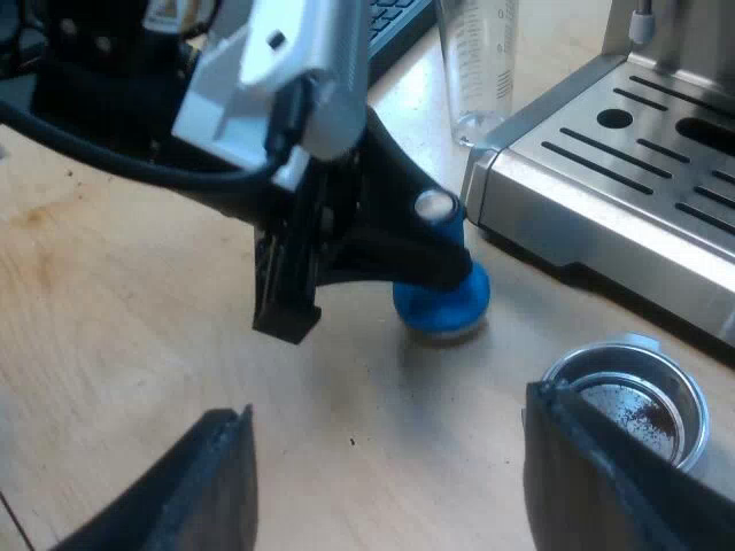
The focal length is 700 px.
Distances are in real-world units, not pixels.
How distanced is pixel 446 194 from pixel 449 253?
1.16 inches

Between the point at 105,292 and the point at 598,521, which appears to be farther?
the point at 105,292

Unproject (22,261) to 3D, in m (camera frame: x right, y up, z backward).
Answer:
(-0.231, 0.018, -0.460)

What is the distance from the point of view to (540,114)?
1.309 ft

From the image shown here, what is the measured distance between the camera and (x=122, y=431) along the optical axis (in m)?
0.358

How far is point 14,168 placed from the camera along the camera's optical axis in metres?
0.535

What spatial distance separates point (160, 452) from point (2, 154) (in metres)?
0.332

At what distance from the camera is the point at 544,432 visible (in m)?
0.108

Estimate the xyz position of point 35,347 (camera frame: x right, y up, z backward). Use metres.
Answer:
(-0.196, -0.034, -0.405)

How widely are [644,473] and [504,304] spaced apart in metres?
0.298

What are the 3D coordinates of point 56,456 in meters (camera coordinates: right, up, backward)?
(-0.160, -0.084, -0.352)

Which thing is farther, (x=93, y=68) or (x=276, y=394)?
(x=276, y=394)

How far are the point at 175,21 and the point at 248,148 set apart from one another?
0.049 meters

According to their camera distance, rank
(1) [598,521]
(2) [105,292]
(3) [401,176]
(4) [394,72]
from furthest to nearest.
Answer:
(4) [394,72] > (2) [105,292] > (3) [401,176] > (1) [598,521]

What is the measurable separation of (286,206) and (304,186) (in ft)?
0.037

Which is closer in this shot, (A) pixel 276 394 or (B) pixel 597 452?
(B) pixel 597 452

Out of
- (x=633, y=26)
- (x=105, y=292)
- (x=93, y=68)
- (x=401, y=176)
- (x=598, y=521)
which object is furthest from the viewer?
(x=105, y=292)

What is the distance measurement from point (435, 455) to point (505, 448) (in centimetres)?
3.2

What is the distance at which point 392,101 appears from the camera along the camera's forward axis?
52.9cm

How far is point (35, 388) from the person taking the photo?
15.14 inches

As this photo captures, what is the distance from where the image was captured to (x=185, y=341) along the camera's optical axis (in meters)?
0.393

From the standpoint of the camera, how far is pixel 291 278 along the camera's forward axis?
257mm

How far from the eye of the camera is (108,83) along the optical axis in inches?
9.54
